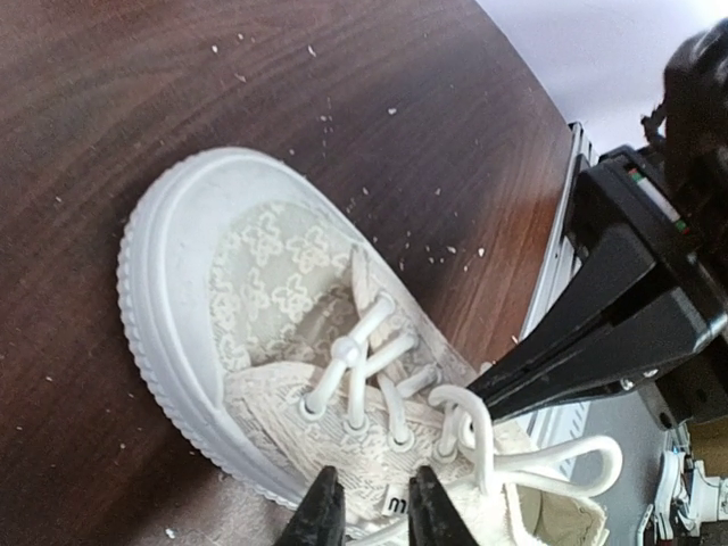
How far in front of the end effector tip, along its axis, is the shoe @ <273, 296> in inches? Leave out the unit.
1.9
Is the sole @ <138, 297> positioned less than 2 in from the arm's fingertips? Reply YES or NO.
NO.
Sideways and up-down adjustment to point the claw at the shoe @ <273, 296> in inches? Leave out the unit. Positive means right and up.
(-1.4, +1.3)
